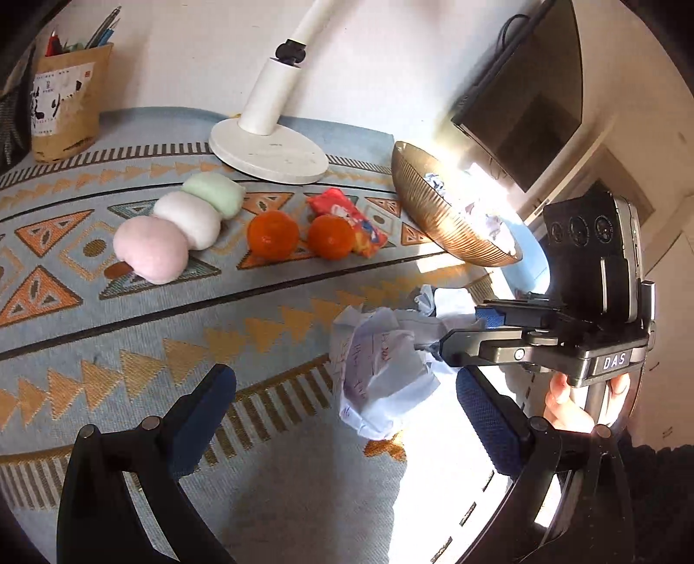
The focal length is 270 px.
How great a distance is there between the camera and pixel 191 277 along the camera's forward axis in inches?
6.03

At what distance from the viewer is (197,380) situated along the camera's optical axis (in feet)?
0.39

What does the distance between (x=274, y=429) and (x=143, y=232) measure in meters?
0.13

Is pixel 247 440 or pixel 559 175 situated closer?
pixel 247 440

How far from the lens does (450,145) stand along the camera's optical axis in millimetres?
649

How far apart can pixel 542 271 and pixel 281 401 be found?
78.1cm

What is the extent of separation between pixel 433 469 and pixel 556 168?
2.29m

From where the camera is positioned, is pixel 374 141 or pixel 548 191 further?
pixel 548 191

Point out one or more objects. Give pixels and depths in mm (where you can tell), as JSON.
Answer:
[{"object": "red snack packet", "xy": [351, 217]}, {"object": "dango plush", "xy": [174, 230], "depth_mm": 139}, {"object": "gold ribbed bowl", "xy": [430, 208], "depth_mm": 295}, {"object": "pen holder", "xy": [65, 104]}, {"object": "crumpled paper ball", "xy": [382, 369], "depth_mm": 108}]

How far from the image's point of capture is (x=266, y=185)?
0.828 feet

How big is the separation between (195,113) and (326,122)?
23.1 centimetres

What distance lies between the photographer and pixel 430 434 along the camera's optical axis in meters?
0.17

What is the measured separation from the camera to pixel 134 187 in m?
0.17

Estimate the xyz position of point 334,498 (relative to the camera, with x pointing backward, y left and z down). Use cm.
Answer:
(-11.3, 0.5, 11.4)

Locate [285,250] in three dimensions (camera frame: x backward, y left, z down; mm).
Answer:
(-184, 41, -27)

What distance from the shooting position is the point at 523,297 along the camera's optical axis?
0.43 metres

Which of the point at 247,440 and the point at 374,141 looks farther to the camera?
the point at 374,141

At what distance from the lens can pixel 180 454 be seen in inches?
2.20
